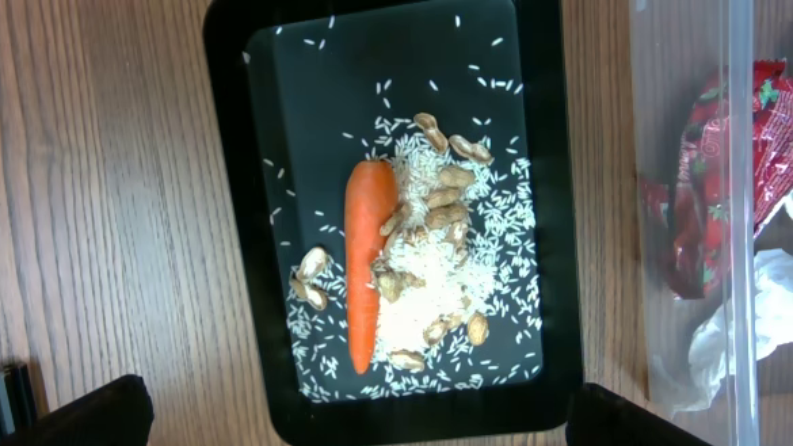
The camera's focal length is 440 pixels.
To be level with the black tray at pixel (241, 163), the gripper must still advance 198 millimeters.
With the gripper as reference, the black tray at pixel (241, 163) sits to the left.
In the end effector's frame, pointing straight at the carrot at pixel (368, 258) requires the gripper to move down.
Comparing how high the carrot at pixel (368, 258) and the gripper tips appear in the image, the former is higher.
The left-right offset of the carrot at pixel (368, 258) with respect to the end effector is 5 millimeters to the right.
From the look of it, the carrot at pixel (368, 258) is 261 millimeters from the camera.
